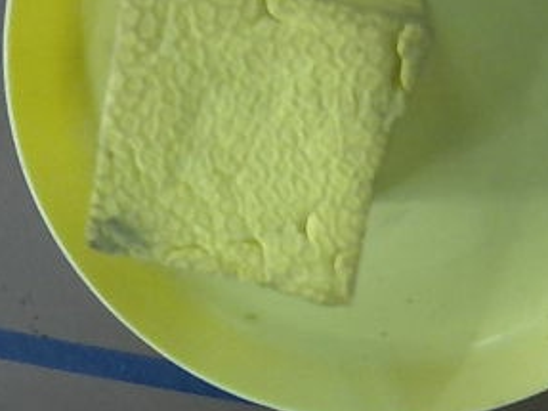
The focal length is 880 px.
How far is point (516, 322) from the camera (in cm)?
24.3
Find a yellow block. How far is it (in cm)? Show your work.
Location: (254, 121)
Opposite edges: (106, 85), (385, 150)
Apparent size = √((385 − 106)² + (150 − 85)²) = 286 px
Physical size ≈ 5.5 cm
Distance from the camera = focal length × physical size / apparent size = 880 × 5.5 / 286 = 16.9 cm
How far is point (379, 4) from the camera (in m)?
0.177
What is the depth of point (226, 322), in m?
0.246
